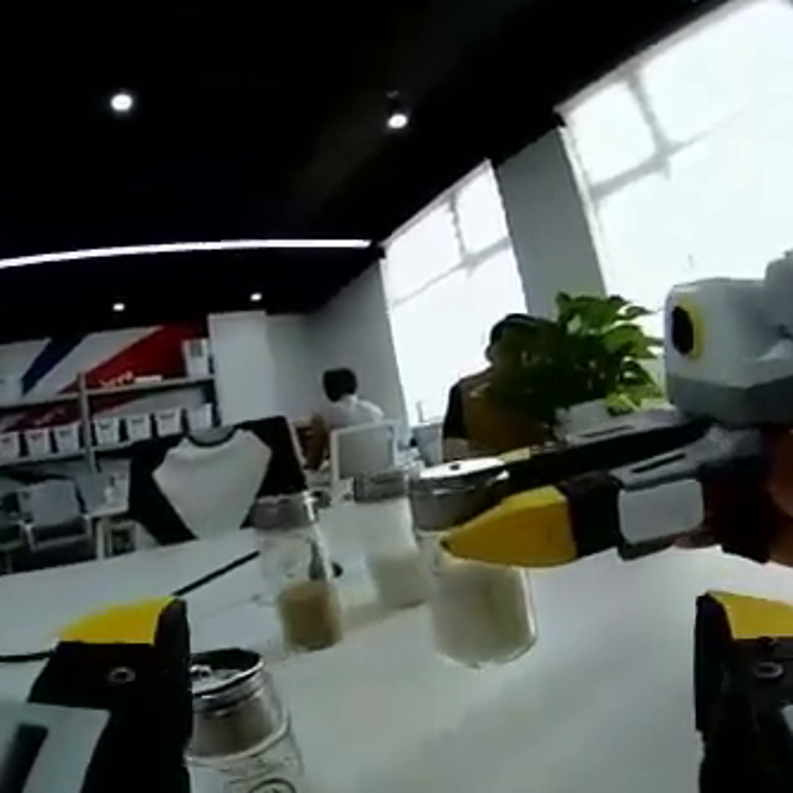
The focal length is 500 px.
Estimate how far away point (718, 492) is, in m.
0.163
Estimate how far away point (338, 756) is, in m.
0.194
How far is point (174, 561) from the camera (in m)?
0.745
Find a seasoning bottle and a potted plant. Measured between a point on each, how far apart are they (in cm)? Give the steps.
Seasoning bottle: pixel (295, 559), depth ~ 34.6 cm
Potted plant: pixel (580, 373), depth ~ 98.9 cm
Difference in the image plane ~ 41.3 cm
Depth difference = 98.9 - 34.6 = 64.3 cm
Straight-line distance = sqrt(difference in the image plane**2 + depth difference**2) = sqrt(41.3**2 + 64.3**2) = 76.4 cm
